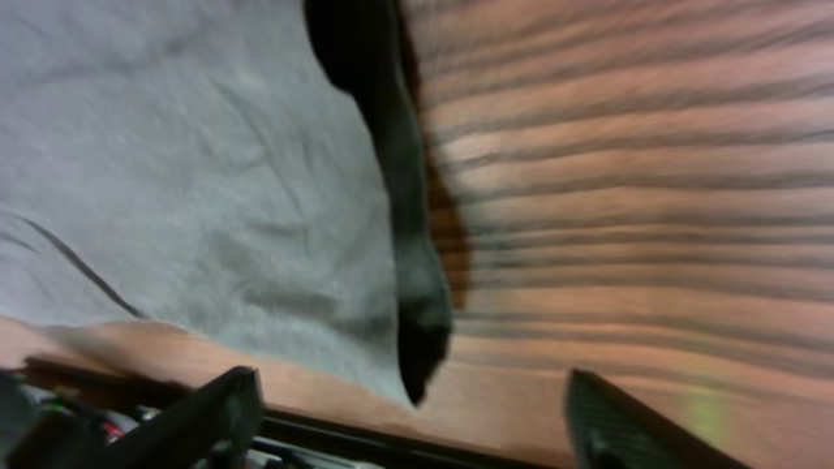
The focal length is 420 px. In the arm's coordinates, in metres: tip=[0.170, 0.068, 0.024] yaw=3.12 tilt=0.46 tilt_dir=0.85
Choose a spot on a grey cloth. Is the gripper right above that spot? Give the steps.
Grey cloth: pixel (196, 209)
Where the gripper would land: (455, 264)
Gap right in the image ≈ -0.089 m
Gap up in the image ≈ -0.003 m
Image right, in the arm's axes = (cos(yaw), sin(yaw)) = (cos(3.12), sin(3.12)) = (-1.000, 0.022)
Image up, in the arm's axes = (-sin(yaw), cos(yaw)) = (-0.022, -1.000)
Move = gap right × image right + gap up × image up = -0.089 × (-1.000, 0.022) + (-0.003) × (-0.022, -1.000) = (0.089, 0.001) m
Goal = tip + move = (0.170, 0.068) + (0.089, 0.001) = (0.259, 0.069) m
Distance to move = √(0.089² + 0.001²) = 0.089 m
Lined up (within 0.02 m)? 0.089 ≥ 0.02, so no
